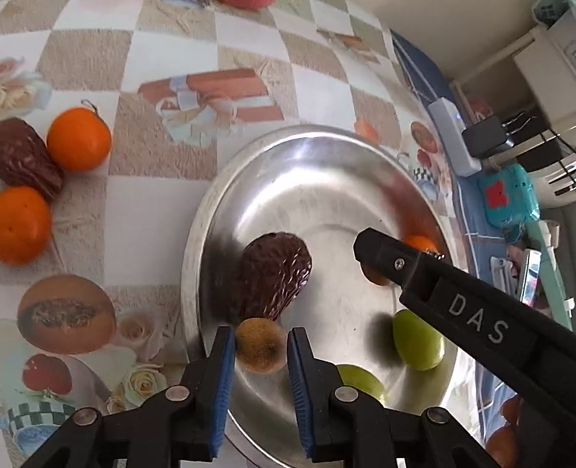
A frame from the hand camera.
viewer distance to the dark brown wrinkled avocado located at [275, 276] (inches):
5.6
the dark brown wrinkled avocado located at [275, 276]–the small brown kiwi located at [260, 345] distance (inches):
1.6
estimated 3D distance, the spot at [282, 415] to the spot at [234, 258] (inches):
3.6
depth to the small brown kiwi located at [260, 345] (inches):
4.3
the spot at [181, 363] or the spot at [402, 9] nearer camera:
spot at [181, 363]
